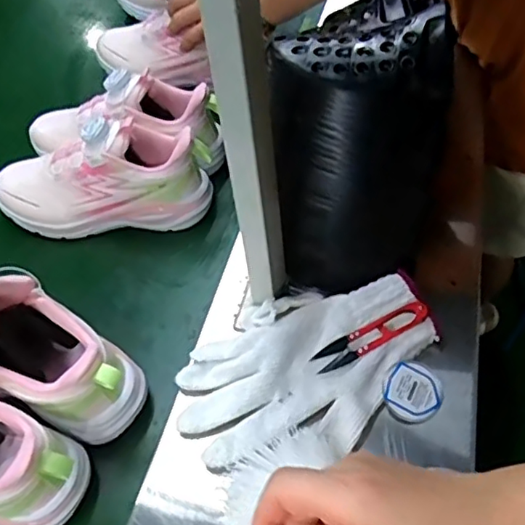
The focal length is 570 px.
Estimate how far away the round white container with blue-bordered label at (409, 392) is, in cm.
45.9
